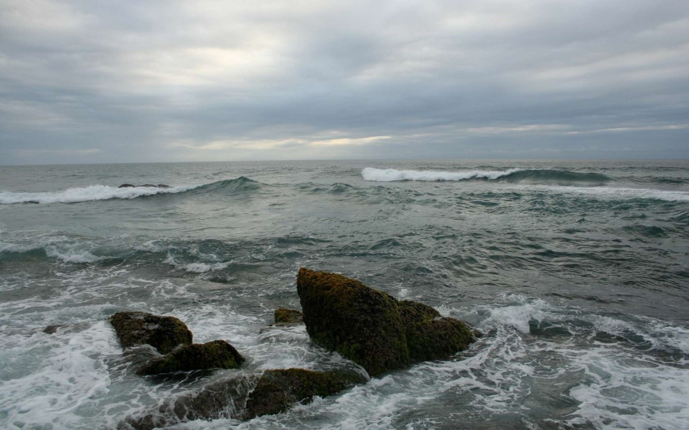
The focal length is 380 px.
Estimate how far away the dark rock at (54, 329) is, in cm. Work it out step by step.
Opposite edges: (43, 332), (64, 325)
Actual size ~ 33.9 cm
Apparent size = sqrt((64 - 43)**2 + (332 - 325)**2) = 22 px
Depth = focal length * actual size / apparent size = 380 * 33.9 / 22 = 585.5 cm
